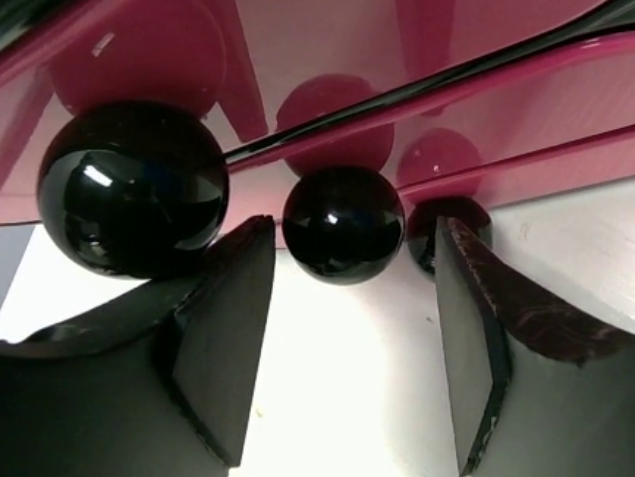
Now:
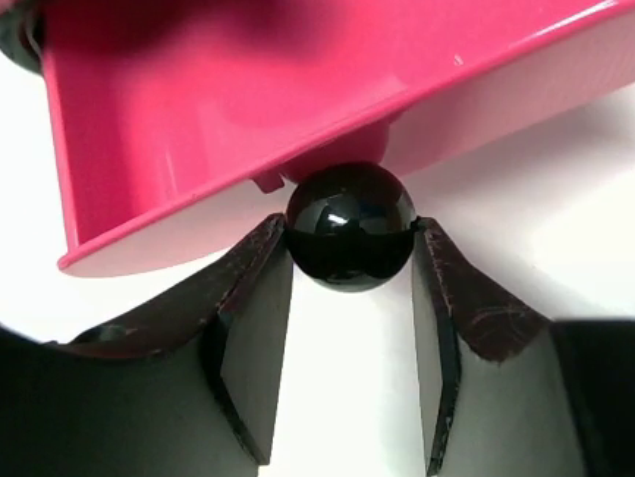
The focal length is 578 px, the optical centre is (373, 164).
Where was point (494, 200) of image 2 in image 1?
hidden
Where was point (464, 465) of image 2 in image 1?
on the gripper
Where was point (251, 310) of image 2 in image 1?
on the gripper
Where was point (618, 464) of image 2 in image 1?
on the gripper
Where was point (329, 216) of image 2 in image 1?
moved
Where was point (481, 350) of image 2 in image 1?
on the gripper
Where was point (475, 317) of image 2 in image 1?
on the gripper
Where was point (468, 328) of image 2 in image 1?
on the gripper
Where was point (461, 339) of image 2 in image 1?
on the gripper
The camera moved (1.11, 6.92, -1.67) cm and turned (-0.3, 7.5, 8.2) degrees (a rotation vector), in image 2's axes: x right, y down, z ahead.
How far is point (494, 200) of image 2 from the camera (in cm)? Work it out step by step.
Match in image 1: hidden, so can't triangulate
Depth by eye ≈ 21.4 cm
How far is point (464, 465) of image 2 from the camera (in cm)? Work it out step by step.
Match in image 1: it moves with the camera, so can't triangulate
Depth by eye ≈ 6.7 cm
